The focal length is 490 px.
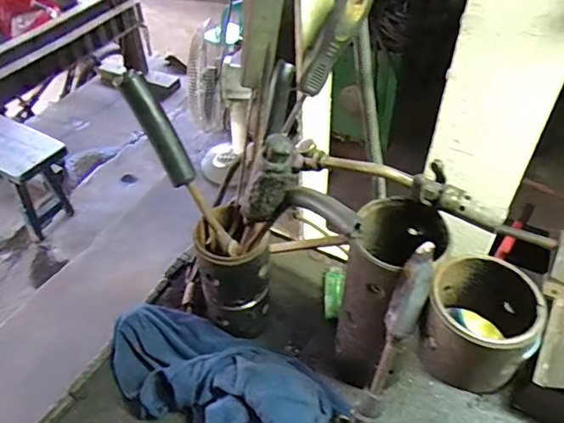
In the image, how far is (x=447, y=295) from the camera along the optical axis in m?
0.46

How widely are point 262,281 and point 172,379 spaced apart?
14.9 centimetres

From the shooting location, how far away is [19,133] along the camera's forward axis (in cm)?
222.4

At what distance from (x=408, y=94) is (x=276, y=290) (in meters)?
1.48

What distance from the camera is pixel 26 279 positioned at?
210.6 centimetres

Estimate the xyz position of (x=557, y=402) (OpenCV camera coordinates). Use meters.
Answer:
(0.282, 0.195, 0.498)

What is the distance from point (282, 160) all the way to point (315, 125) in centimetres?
17.2

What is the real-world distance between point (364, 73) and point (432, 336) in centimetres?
27.2

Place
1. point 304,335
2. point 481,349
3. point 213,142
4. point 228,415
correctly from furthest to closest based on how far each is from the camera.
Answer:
point 213,142 > point 304,335 > point 228,415 > point 481,349

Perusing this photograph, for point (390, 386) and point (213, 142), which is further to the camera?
point (213, 142)

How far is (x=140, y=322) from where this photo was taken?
607 mm

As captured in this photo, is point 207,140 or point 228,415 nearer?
point 228,415

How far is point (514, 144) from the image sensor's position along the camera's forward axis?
0.65 metres

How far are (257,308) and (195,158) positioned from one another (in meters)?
1.82

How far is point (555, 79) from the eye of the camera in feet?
1.86

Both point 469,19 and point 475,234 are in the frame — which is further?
point 475,234

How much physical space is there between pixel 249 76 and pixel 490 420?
45.6 centimetres

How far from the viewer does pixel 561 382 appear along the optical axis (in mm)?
486

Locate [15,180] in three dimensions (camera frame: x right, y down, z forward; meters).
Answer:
(-1.093, -0.127, 2.000)

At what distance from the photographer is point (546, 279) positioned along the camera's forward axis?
0.85m

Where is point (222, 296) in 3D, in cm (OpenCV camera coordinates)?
(-6.7, 9.5, 54.3)

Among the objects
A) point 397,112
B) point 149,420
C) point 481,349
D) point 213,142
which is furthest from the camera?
point 213,142

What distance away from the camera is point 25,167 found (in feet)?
6.38
